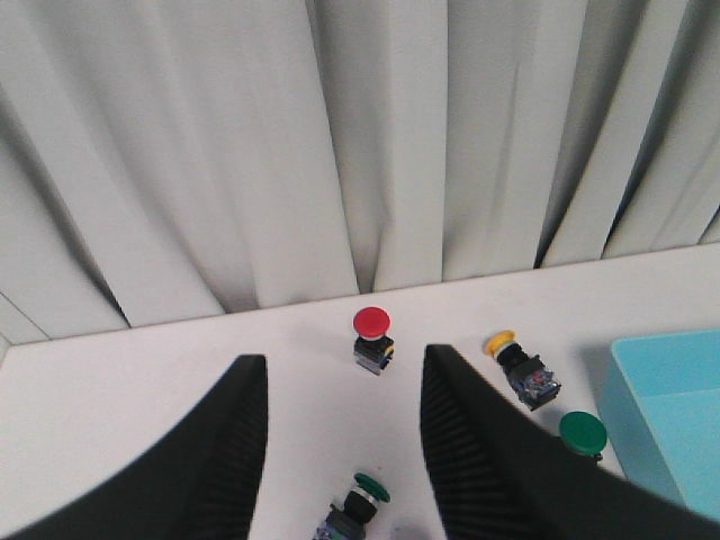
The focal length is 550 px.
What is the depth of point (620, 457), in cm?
51.0
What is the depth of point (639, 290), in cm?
66.2
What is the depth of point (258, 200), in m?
0.550
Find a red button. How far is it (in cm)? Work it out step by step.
Position in the image: (371, 323)
Endpoints: (353, 322), (389, 322)
Apparent span = 389 - 353 = 36 px
Physical span ~ 3.7 cm
Distance = focal length * physical span / apparent span = 550 * 3.7 / 36 = 56.5 cm
